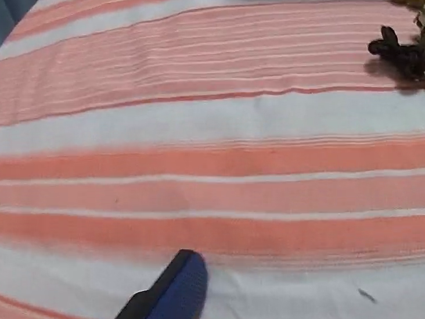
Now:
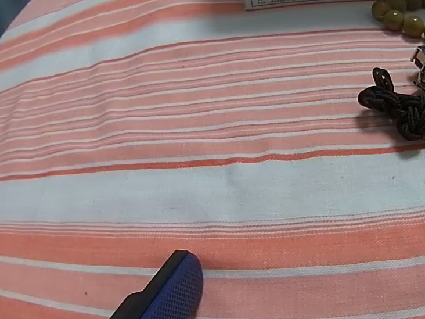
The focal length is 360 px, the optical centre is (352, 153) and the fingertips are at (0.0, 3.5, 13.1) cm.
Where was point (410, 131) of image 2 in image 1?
[410, 71]
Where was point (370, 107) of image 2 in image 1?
[378, 54]
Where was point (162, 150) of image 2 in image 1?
[198, 86]
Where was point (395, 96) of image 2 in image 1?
[399, 46]
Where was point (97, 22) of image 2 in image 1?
out of view
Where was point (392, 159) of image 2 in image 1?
[394, 95]
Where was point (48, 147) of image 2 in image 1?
[86, 89]
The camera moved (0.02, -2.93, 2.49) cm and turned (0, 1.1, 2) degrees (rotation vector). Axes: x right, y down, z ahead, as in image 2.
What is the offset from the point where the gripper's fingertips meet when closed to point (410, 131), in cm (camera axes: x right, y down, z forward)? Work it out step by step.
Match in image 1: (410, 71)
Lens distortion: small
With the camera's turn undone = (410, 71) rotated by (0, -1.1, -2) degrees = (400, 69)
Shift in y = 69 - 131 = -62 px
Pixels from centre = 69 - 153 = -84 px
Depth = (focal length * move down - pixels from centre * move ahead) / shift = (360 * (-2.93) - (-84) * 2.49) / (-62) = (-1054.8 - (-209.16)) / (-62) = -845.64 / (-62) = 13.6 cm
Right of the camera = (x - centre x) * depth / focal length = (410 - 352) * 13.6 / 360 = 2.2 cm
Down from the camera = (y - centre y) * depth / focal length = (131 - 153) * 13.6 / 360 = -0.8 cm
Offset = (right, down, depth) - fingertips = (2.2, -0.8, 13.6) - (0.0, 3.5, 13.1) = (2.2, -4.3, 0.5) cm
Between the fingers? no
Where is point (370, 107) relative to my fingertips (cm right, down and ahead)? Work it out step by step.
Match in image 1: (378, 54)
Lens distortion: small
With the camera's turn undone = (378, 54) rotated by (0, -1.1, -2) degrees = (368, 53)
Shift in y = 53 - 107 = -54 px
Pixels from centre = 53 - 153 = -100 px
Depth = (focal length * move down - pixels from centre * move ahead) / shift = (360 * (-2.93) - (-100) * 2.49) / (-54) = (-1054.8 - (-249)) / (-54) = -805.8 / (-54) = 14.9 cm
Right of the camera = (x - centre x) * depth / focal length = (370 - 352) * 14.9 / 360 = 0.7 cm
Down from the camera = (y - centre y) * depth / focal length = (107 - 153) * 14.9 / 360 = -1.9 cm
Offset = (right, down, depth) - fingertips = (0.7, -1.9, 14.9) - (0.0, 3.5, 13.1) = (0.7, -5.4, 1.8) cm
Between the fingers? no
